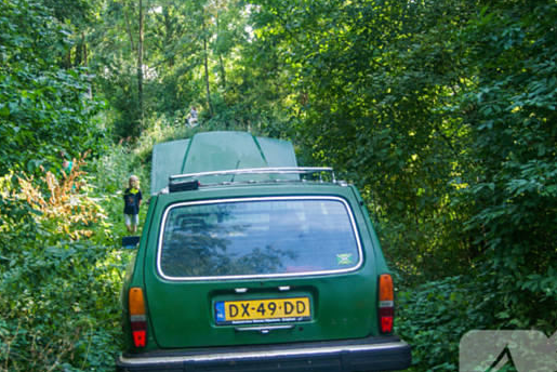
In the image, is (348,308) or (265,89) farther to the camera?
(265,89)

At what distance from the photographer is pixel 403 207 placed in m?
8.89

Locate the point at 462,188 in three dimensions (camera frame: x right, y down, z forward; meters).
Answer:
(2.01, 0.03, 6.35)

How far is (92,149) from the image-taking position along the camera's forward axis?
7578mm

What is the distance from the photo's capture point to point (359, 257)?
13.3ft

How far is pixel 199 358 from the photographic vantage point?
11.9ft

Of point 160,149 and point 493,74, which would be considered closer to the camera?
point 493,74

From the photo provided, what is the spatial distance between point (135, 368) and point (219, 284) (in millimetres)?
754

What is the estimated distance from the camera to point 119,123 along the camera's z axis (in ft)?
112

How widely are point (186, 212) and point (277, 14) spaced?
7.93 meters

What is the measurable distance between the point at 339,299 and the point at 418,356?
2.12 m

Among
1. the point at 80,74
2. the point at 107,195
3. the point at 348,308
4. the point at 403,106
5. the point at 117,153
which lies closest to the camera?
the point at 348,308

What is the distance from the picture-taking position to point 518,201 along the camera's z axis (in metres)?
4.85

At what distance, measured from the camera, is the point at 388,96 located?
8.18 m

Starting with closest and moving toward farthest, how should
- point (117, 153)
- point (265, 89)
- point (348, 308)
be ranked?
point (348, 308), point (117, 153), point (265, 89)

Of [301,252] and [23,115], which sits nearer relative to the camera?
[301,252]

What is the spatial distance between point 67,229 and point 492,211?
22.6 ft

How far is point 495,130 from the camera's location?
508 centimetres

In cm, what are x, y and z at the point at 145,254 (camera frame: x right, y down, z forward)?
(-93, 48, 390)

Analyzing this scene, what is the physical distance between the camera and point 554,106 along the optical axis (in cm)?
439

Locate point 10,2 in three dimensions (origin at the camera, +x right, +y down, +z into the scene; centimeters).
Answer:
(-345, -236, 720)

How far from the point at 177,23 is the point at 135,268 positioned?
39.0 meters

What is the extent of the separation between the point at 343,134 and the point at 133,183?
605 cm
